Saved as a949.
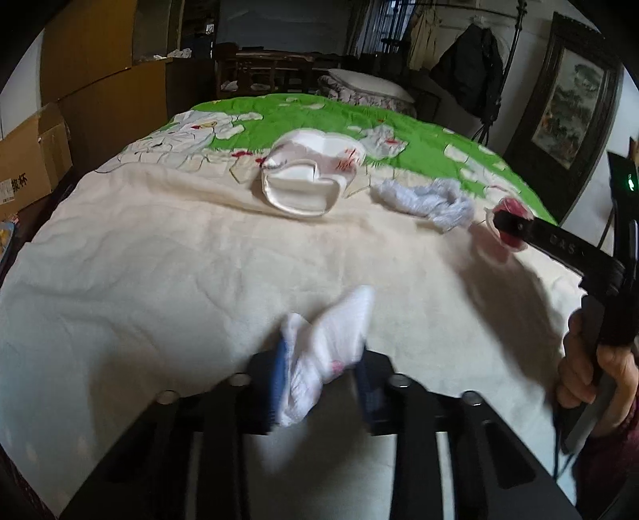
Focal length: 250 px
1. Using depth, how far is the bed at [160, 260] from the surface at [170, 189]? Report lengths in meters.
roughly 0.09 meters
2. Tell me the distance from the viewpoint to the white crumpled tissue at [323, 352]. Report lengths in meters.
roughly 0.10 meters
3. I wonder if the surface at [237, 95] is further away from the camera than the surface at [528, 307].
yep
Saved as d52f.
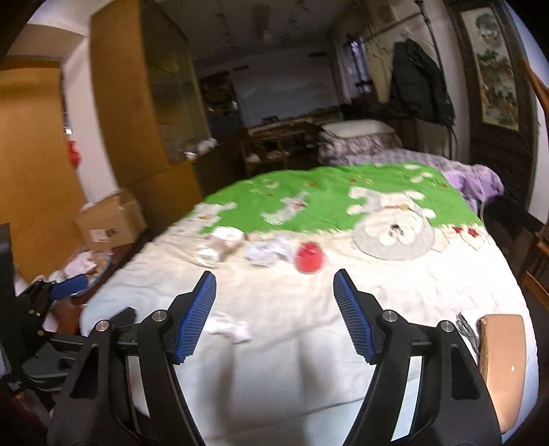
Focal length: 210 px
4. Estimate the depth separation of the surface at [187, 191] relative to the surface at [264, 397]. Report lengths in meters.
roughly 0.91 meters
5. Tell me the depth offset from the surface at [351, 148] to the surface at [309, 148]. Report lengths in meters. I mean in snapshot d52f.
roughly 1.56 meters
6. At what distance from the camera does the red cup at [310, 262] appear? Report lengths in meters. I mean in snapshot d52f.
roughly 0.33 meters
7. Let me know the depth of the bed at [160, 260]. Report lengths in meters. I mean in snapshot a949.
roughly 0.14 meters
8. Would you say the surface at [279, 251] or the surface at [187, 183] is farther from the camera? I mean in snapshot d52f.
the surface at [187, 183]
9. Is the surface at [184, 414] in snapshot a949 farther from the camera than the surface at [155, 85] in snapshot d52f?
nope
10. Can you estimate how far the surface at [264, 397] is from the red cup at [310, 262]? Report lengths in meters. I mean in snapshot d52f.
roughly 0.21 meters
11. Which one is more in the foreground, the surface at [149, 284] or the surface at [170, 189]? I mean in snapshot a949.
the surface at [149, 284]
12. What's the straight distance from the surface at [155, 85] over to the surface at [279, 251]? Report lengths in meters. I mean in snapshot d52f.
roughly 1.21 meters
